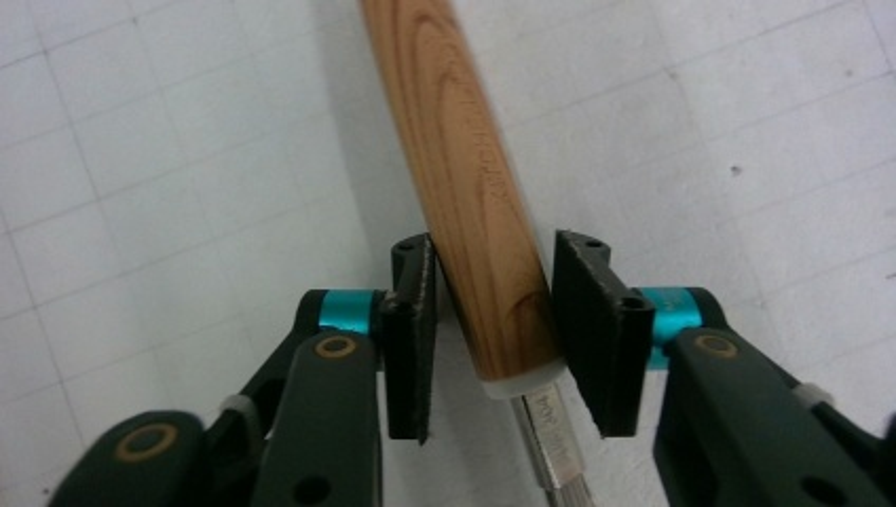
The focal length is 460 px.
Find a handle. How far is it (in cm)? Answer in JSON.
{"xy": [465, 180], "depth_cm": 9.0}
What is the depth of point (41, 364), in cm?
10.9
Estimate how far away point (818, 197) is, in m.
0.106
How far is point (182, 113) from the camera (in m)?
0.109
